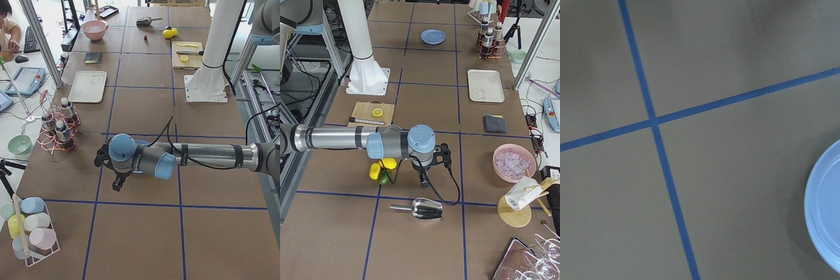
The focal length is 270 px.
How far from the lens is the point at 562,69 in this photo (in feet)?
1.19

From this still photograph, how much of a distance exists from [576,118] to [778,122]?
0.27 metres

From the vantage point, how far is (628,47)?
37.0 cm

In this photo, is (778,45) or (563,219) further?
(778,45)

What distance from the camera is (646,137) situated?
0.36 metres

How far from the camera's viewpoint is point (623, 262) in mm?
345

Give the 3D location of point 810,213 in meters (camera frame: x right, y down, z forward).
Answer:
(0.143, 0.096, 0.349)

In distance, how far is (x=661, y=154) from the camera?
1.181 feet

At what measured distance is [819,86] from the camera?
0.38 m

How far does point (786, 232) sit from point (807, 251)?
0.04m

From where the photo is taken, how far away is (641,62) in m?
0.37

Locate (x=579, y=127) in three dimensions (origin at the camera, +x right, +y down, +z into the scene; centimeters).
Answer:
(-15.6, -1.5, 35.7)

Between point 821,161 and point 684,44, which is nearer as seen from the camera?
point 821,161

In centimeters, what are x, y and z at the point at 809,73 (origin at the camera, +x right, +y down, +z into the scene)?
(15.6, -9.4, 38.1)

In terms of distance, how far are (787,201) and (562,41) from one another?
369mm

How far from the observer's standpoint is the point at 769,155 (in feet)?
1.21

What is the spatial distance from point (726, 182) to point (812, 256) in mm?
154

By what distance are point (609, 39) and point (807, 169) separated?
1.057 ft

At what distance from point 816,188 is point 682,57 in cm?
25.3

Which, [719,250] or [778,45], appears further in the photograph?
[778,45]

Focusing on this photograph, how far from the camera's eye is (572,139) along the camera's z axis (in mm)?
355
